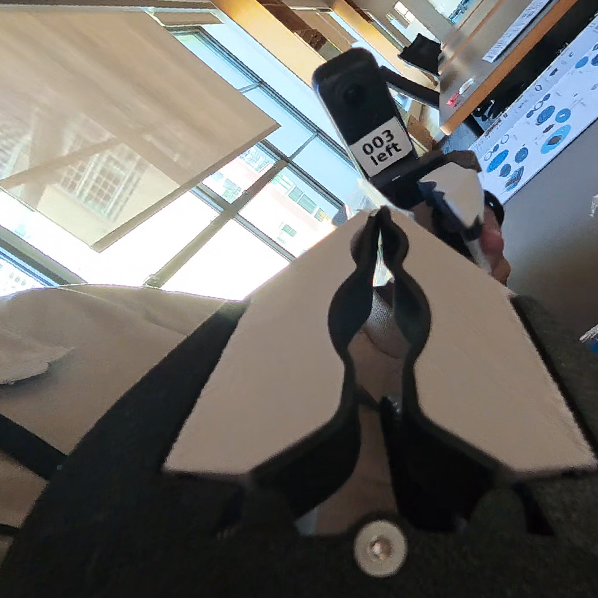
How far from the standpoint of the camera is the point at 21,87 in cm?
242.6

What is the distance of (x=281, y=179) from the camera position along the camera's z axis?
13.014ft

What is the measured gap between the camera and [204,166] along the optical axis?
2927 mm

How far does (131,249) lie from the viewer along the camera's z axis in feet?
8.348

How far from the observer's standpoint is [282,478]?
0.230ft

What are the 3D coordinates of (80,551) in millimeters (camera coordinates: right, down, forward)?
(-25, 29, 64)

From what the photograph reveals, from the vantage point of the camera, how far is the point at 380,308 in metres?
0.396

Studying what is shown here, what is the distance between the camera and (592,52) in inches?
19.25

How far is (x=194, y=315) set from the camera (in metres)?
0.466

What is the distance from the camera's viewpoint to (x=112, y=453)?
0.075 meters

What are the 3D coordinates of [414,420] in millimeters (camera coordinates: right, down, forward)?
(19, 18, 70)

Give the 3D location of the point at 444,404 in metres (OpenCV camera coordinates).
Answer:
(0.024, 0.016, 0.072)
